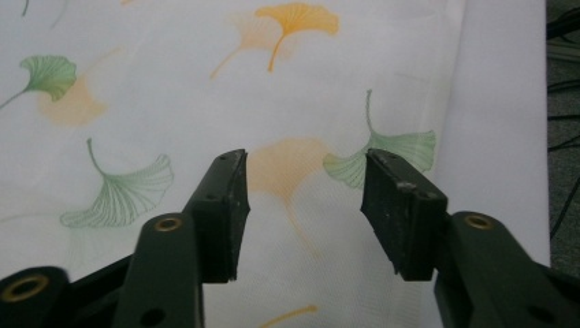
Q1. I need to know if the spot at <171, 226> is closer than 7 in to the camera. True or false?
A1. true

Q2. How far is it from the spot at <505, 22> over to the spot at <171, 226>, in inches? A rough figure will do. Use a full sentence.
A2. The spot at <505, 22> and the spot at <171, 226> are 9 in apart.

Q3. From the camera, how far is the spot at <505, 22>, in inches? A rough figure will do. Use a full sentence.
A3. Measured from the camera, the spot at <505, 22> is 7 in away.

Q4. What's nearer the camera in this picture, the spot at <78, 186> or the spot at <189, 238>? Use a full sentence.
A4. Checking the spot at <78, 186> against the spot at <189, 238>, the one with less depth is the spot at <189, 238>.

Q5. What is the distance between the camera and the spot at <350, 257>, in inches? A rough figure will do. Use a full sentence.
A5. From the lens, the spot at <350, 257> is about 5 in away.

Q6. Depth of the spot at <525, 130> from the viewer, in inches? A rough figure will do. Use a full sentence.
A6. The spot at <525, 130> has a depth from the camera of 6 in.

